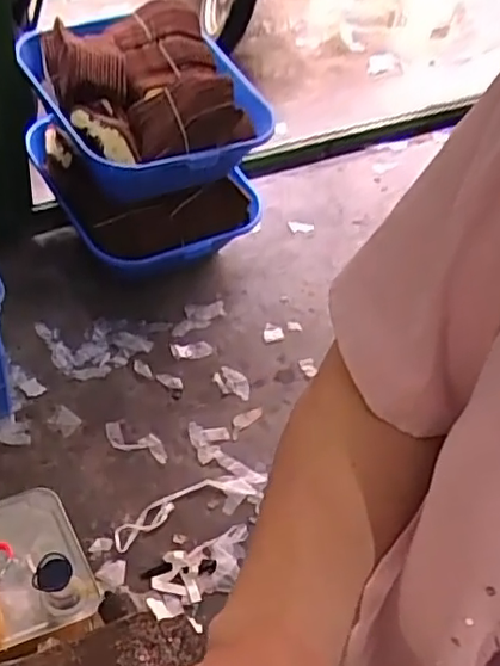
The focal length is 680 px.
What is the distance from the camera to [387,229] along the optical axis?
0.345 m

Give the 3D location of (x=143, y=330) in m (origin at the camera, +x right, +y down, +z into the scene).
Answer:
(-0.299, -0.001, 1.901)

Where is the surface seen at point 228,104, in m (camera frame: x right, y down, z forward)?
(-0.081, -0.538, 1.919)

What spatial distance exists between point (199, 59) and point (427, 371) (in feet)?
6.534

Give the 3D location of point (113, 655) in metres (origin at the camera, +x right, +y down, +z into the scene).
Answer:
(-0.067, 0.163, 0.312)

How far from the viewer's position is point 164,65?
79.81 inches

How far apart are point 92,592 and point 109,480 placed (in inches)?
22.88

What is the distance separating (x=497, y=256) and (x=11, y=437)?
55.59 inches

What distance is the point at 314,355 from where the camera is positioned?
1.909 metres

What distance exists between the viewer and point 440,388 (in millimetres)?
307

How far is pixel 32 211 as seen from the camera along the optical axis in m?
2.149

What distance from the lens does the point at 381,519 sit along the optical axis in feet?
1.000

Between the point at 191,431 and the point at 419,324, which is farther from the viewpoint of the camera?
the point at 191,431

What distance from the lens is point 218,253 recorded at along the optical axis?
215.6 cm

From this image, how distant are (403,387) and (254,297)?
1.828 meters

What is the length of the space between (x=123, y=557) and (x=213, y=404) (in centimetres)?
51.6

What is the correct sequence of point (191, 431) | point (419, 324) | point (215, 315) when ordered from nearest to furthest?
1. point (419, 324)
2. point (191, 431)
3. point (215, 315)

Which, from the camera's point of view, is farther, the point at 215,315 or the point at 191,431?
the point at 215,315

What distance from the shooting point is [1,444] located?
1.484 m

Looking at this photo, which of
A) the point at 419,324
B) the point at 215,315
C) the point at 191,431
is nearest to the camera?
the point at 419,324

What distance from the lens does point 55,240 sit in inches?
83.62

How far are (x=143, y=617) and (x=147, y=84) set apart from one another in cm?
182.6
